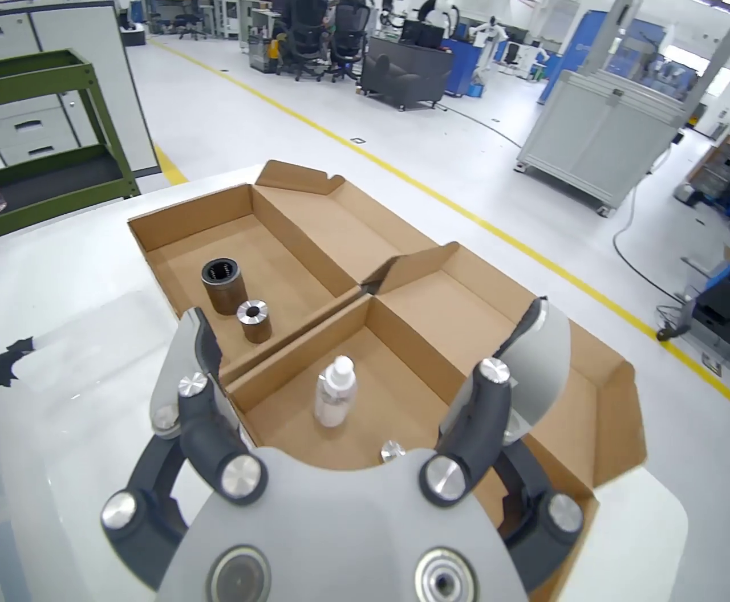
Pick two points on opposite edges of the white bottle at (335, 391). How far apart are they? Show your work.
Physical size ≈ 3.8 cm
Opposite edges: (315, 388), (355, 394)
Size in pixels = sqrt((355 - 315)^2 + (394 - 388)^2) = 40 px
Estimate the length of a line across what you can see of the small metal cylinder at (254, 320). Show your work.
Physical size ≈ 3.5 cm
Opposite edges: (242, 326), (268, 315)
Size in pixels = sqrt((268 - 242)^2 + (326 - 315)^2) = 28 px
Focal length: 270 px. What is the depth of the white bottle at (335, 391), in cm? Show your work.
Depth = focal length * physical size / size in pixels = 270 * 3.8 / 40 = 25.6 cm
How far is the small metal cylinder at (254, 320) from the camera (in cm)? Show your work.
Depth = focal length * physical size / size in pixels = 270 * 3.5 / 28 = 33.8 cm
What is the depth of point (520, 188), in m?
2.094
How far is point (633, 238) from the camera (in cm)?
188.5
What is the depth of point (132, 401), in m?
0.312
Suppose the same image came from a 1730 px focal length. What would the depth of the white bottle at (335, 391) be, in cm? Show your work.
Depth = focal length * physical size / size in pixels = 1730 * 3.8 / 40 = 164.3 cm
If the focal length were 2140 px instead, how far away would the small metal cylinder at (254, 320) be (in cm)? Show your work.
Depth = focal length * physical size / size in pixels = 2140 * 3.5 / 28 = 267.5 cm
